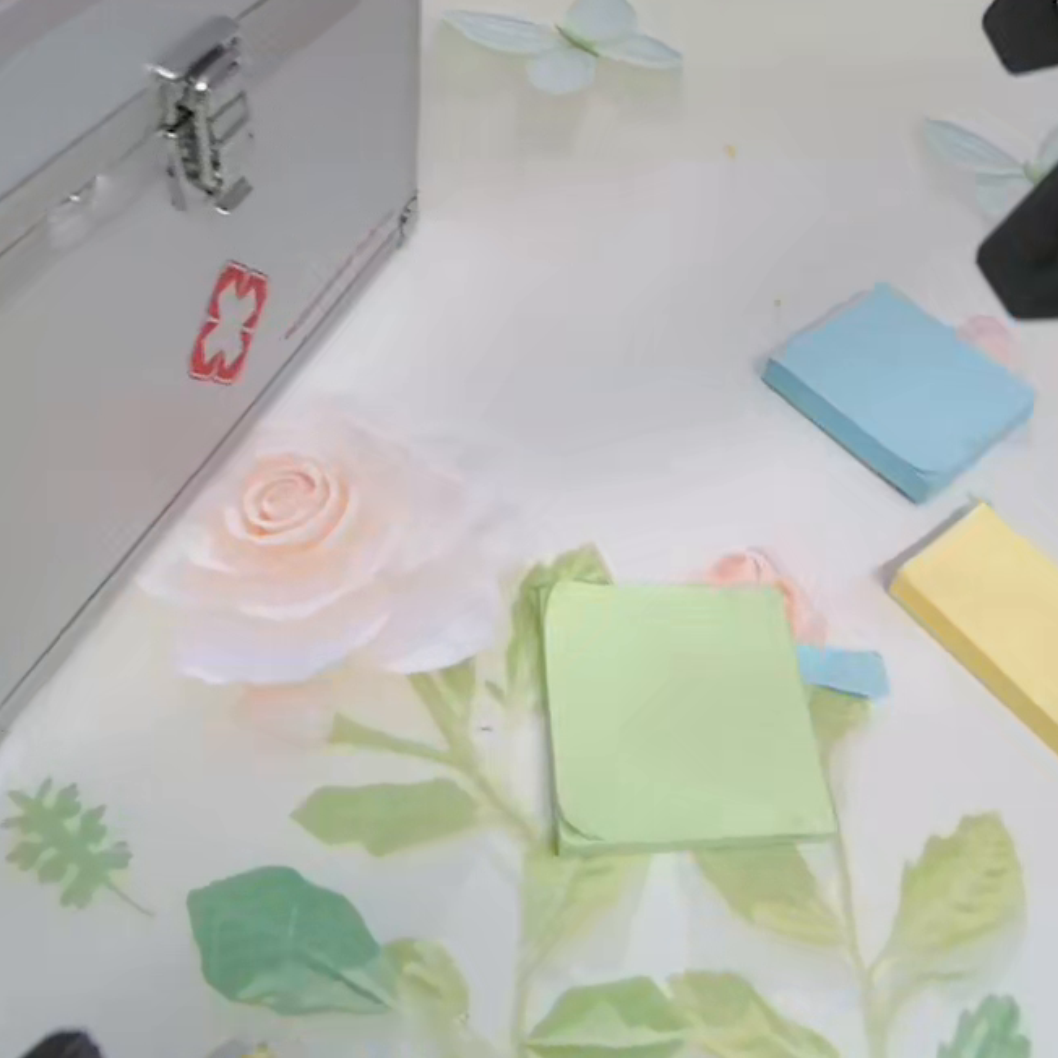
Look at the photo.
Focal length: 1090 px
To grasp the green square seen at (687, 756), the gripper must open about 79 mm.
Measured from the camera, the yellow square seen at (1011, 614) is 357 mm away.
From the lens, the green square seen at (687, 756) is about 312 mm away.
